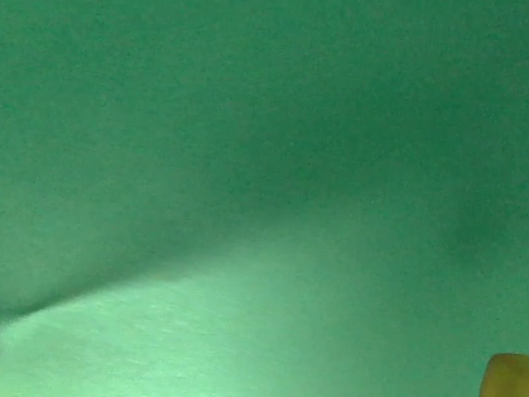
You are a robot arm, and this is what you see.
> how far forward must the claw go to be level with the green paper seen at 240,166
Roughly 1.9 centimetres.
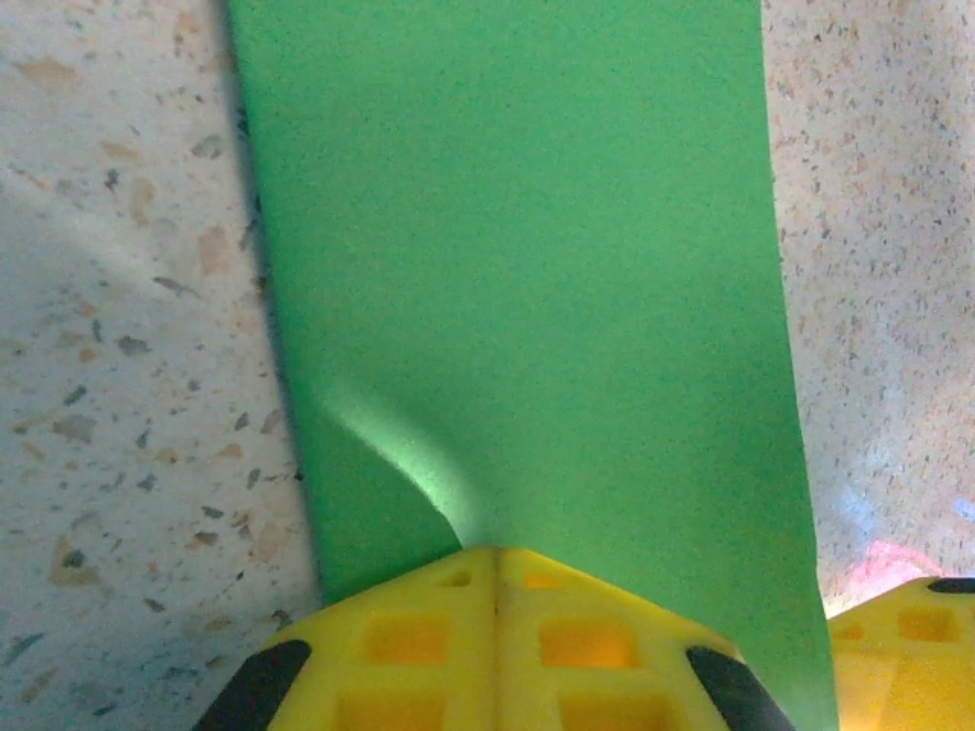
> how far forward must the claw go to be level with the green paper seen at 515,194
Roughly 2.1 centimetres.
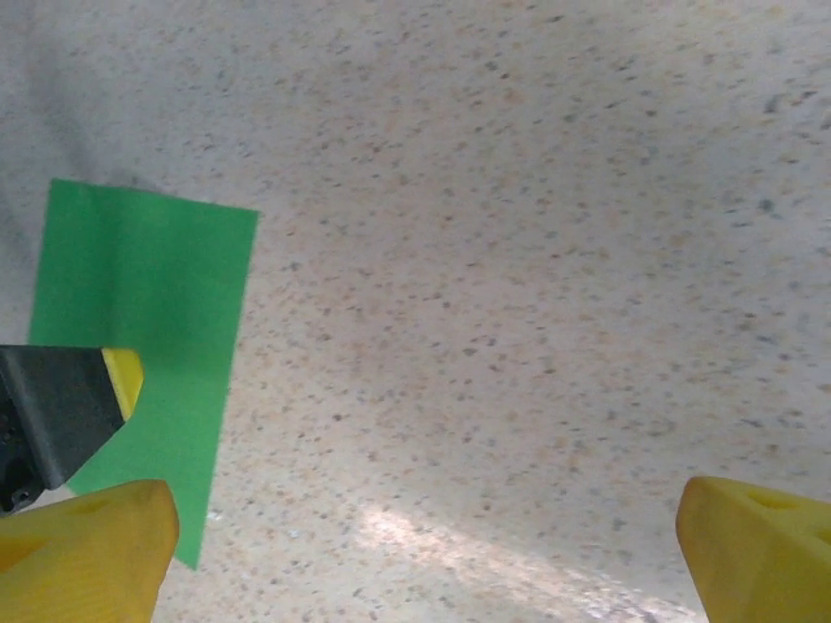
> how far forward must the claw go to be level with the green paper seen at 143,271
Roughly 20.8 centimetres.
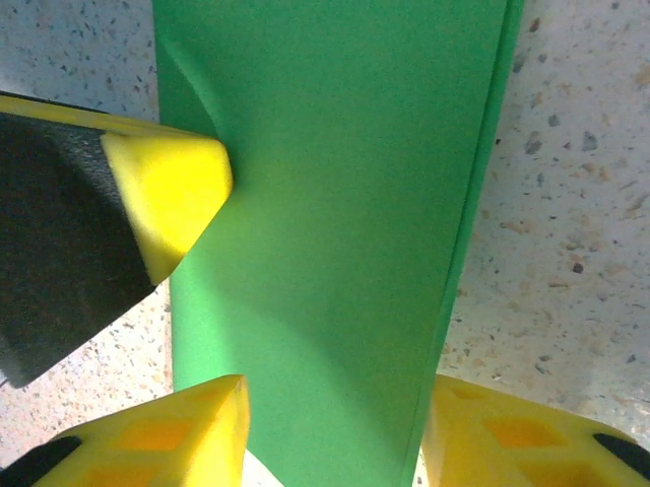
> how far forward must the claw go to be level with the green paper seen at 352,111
Roughly 2.9 centimetres.
